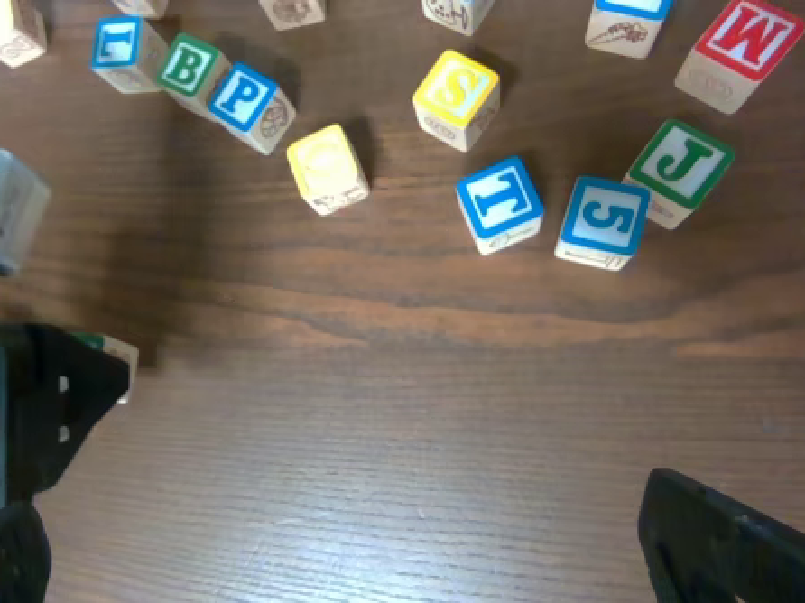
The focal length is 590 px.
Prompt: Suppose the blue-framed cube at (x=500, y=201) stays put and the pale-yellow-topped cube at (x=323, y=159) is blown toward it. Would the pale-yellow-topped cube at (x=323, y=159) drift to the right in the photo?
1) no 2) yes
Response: 2

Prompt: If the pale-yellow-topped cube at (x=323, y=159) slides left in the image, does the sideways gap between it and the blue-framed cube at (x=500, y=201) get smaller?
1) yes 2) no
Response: 2

